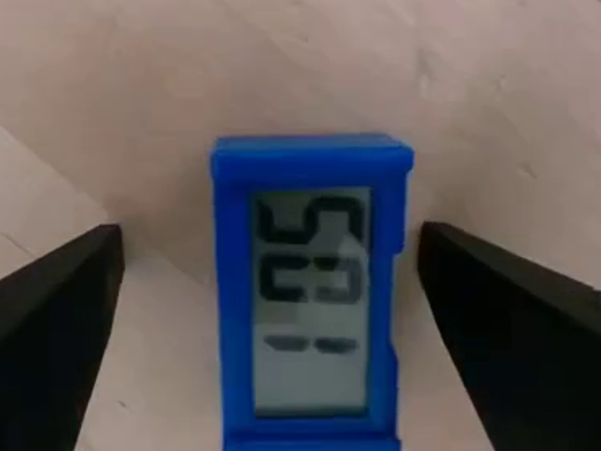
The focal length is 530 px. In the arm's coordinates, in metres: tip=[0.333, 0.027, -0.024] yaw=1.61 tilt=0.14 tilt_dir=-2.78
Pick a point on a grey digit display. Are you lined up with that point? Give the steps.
Grey digit display: at (311, 280)
Spot straight below the gripper: (278, 244)
Gap right in the image ≈ 0.004 m
Gap up in the image ≈ 0.004 m
Image right, in the arm's axes = (cos(yaw), sin(yaw)) = (cos(1.61), sin(1.61)) = (-0.039, 0.999)
Image up, in the arm's axes = (-sin(yaw), cos(yaw)) = (-0.999, -0.039)
Move = gap right × image right + gap up × image up = 0.004 × (-0.039, 0.999) + 0.004 × (-0.999, -0.039) = (-0.004, 0.004) m
Target = tip + move = (0.333, 0.027) + (-0.004, 0.004) = (0.329, 0.031) m
Length of the move = √((-0.004)² + 0.004²) = 0.006 m
Lined up (within 0.02 m)? 0.006 < 0.02, so yes
